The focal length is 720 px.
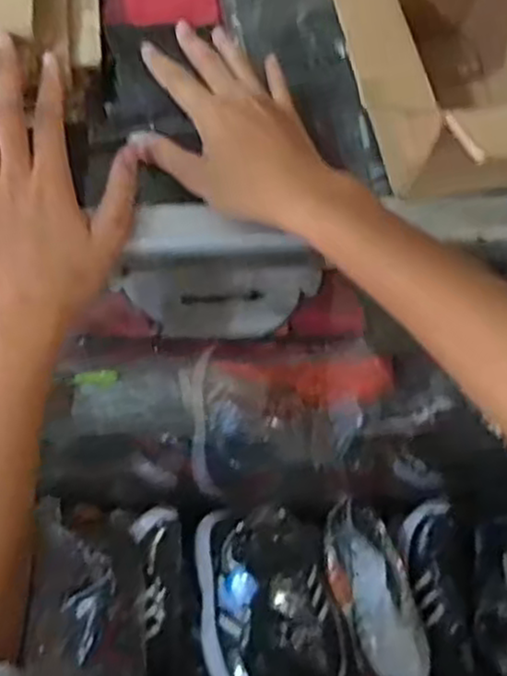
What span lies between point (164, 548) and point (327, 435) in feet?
1.037

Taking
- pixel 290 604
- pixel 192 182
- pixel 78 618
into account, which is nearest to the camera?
pixel 192 182

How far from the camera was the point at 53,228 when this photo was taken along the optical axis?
0.387m

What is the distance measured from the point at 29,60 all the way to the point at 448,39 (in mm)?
277

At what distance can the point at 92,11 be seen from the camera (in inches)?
17.16

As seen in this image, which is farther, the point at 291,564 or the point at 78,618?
the point at 291,564

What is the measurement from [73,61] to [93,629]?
0.765 meters

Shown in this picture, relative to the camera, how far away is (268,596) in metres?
1.076

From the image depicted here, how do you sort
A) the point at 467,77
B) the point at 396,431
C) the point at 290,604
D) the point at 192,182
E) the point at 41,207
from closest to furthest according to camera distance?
the point at 41,207 → the point at 192,182 → the point at 467,77 → the point at 290,604 → the point at 396,431

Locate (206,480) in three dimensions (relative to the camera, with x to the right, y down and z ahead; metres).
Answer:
(-0.077, 0.220, 1.143)

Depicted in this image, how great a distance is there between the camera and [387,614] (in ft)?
3.437

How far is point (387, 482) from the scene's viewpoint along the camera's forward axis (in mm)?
1197

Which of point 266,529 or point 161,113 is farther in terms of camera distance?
point 266,529

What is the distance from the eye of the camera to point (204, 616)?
1071mm

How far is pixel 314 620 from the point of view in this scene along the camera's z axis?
107.9 cm

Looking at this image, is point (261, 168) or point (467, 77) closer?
point (261, 168)

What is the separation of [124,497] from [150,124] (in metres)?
0.844

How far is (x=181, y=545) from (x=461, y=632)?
41.2 centimetres

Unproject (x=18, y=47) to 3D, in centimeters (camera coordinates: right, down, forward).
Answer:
(-13.6, -16.8, 39.5)

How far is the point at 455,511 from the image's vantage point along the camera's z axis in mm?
1155

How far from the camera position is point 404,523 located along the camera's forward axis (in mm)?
1178

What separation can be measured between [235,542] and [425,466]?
1.057 ft

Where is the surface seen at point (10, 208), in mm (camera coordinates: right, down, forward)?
(-135, -72, 384)
